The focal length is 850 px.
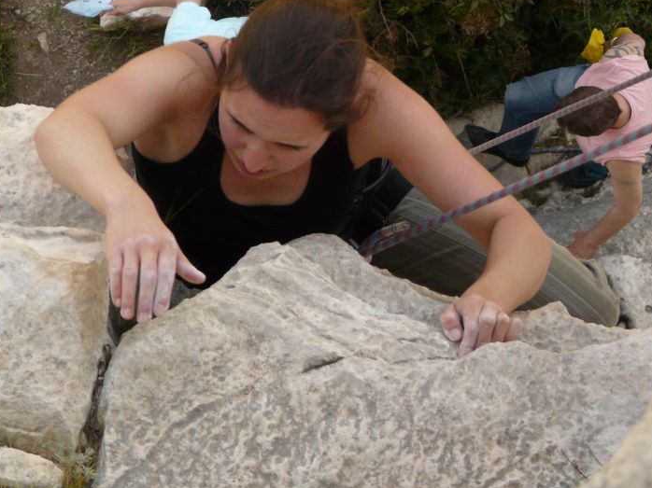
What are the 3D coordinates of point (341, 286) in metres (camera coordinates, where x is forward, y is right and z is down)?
(2.42, 0.04, 0.12)

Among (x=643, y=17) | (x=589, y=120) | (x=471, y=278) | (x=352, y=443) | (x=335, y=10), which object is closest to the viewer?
(x=352, y=443)

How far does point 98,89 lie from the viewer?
2.42 meters

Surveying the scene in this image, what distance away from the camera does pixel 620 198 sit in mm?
3862

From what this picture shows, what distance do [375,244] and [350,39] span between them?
86 centimetres

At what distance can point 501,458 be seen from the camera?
6.11ft

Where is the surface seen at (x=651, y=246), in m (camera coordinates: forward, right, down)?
(3.84, 1.45, 0.01)

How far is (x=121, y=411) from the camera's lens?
1953 millimetres

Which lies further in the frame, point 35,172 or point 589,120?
point 589,120

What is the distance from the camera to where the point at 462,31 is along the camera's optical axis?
4669 millimetres

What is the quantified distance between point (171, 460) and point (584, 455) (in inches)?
35.4

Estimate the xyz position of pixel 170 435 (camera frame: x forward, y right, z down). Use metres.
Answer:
(1.92, -0.35, 0.43)

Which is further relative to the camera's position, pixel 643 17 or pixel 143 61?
pixel 643 17

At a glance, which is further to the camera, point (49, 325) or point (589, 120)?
point (589, 120)

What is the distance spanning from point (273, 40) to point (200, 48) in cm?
48

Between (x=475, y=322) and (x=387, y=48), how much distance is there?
106 inches

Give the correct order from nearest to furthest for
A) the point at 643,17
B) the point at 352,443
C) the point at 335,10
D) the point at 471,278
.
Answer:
the point at 352,443 → the point at 335,10 → the point at 471,278 → the point at 643,17

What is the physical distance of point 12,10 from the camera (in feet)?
16.6

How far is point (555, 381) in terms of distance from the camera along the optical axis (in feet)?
6.45

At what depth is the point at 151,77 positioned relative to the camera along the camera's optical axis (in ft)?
8.07

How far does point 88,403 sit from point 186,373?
0.26 meters

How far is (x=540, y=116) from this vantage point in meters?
4.65

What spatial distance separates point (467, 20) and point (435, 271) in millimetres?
1666
